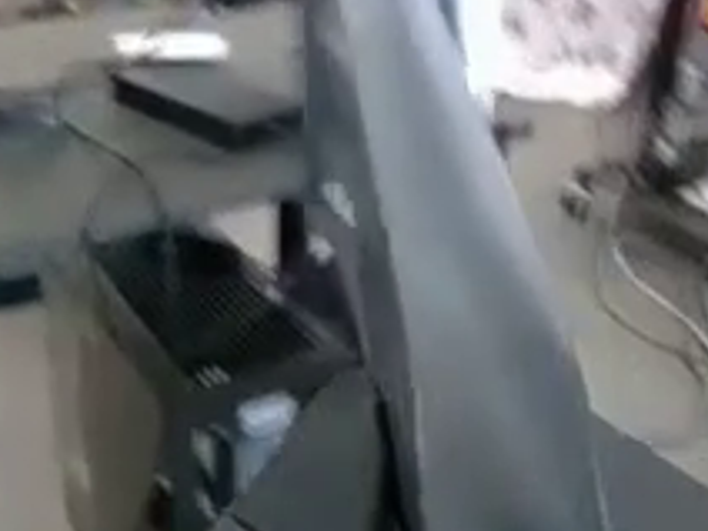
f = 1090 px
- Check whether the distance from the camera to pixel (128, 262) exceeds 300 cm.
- Nope.
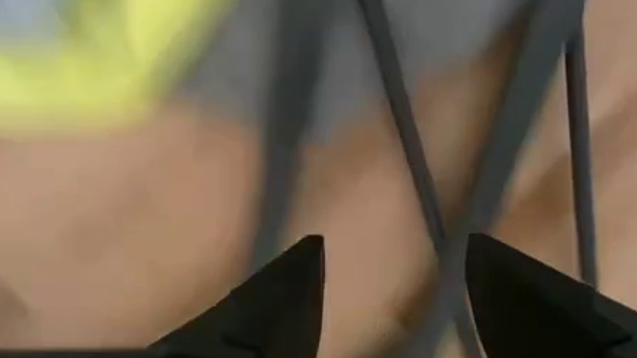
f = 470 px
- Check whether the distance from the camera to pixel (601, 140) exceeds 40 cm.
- Nope.
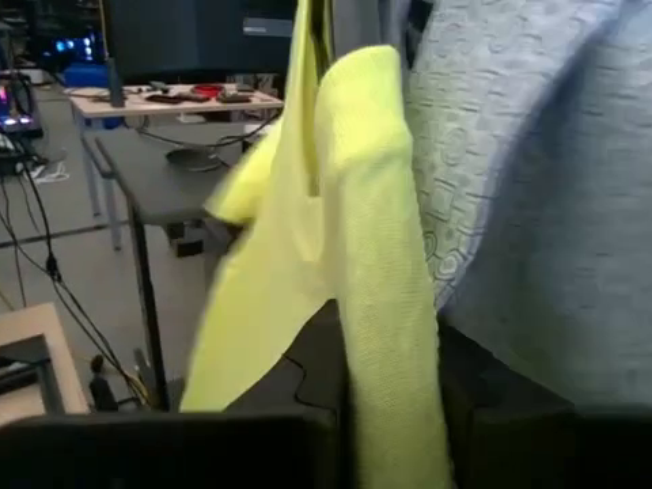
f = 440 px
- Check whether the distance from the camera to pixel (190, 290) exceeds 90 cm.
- Yep.
